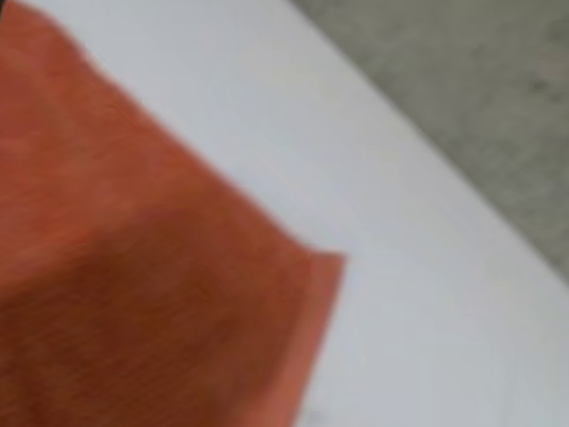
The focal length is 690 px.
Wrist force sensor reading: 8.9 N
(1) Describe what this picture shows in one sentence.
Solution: A blurry close-up shows part of a reddish-orange cloth-like item lying on a white surface, with a grey area beyond the surface's edge.
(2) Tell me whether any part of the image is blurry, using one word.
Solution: Yes
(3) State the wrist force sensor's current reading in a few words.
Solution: 8.9 N
(4) i need the depth for the surface at [195, 300]
Solution: 32.1 centimeters.
(5) Find which of the surface at [520, 111] and the surface at [245, 370] lies farther from the camera.
Solution: The surface at [520, 111].
(6) how much deeper in the frame is the surface at [359, 39] than the surface at [83, 307]
Solution: 36.4 centimeters.
(7) What depth would a depth sensor at the camera report for the towel at [13, 408]?
Solution: 23.4 centimeters.
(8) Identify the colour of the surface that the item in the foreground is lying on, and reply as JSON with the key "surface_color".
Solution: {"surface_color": "white"}
